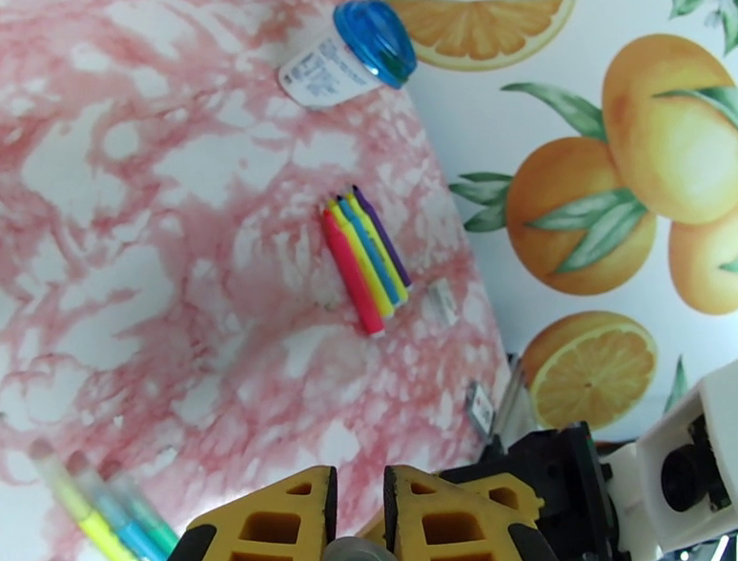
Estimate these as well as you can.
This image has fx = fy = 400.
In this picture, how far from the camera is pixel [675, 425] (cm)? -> 7 centimeters
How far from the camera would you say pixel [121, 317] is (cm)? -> 19 centimeters
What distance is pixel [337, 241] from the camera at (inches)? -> 14 inches
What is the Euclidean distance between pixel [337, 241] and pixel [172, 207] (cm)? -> 15 centimeters
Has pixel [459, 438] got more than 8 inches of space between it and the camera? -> yes
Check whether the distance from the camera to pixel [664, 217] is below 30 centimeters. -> no
